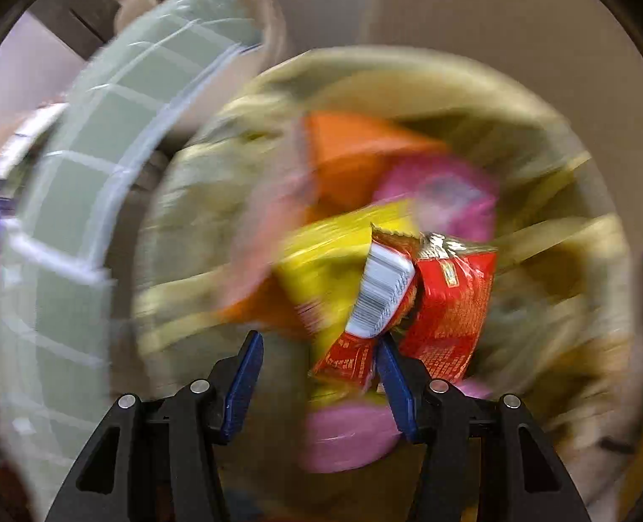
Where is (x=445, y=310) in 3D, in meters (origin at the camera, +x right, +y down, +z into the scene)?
(0.042, 0.016, 0.079)

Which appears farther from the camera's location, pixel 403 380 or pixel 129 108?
pixel 129 108

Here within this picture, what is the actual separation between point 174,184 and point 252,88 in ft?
0.20

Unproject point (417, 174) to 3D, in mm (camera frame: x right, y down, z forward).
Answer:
(40, -36, 99)

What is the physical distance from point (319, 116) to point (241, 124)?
0.126 feet

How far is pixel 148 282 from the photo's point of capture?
9.9 cm

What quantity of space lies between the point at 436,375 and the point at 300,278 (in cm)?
6.4

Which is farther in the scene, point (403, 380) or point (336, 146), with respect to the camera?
point (336, 146)

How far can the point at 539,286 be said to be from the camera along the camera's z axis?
0.09 meters

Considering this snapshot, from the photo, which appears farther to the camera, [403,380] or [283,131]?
[283,131]

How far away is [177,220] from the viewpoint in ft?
0.35

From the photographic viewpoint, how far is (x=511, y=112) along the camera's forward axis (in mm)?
78

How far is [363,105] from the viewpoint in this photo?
0.10 metres

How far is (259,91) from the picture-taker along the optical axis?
0.10 m

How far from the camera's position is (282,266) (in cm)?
8.9

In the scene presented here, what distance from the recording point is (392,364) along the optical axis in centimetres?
8.1

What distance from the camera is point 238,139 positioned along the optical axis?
0.368 ft

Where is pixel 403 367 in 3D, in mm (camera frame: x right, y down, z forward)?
(27, 35, 79)

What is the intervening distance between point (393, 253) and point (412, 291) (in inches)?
0.57

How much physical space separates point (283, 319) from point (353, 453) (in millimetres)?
70

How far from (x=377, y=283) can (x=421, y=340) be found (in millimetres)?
26
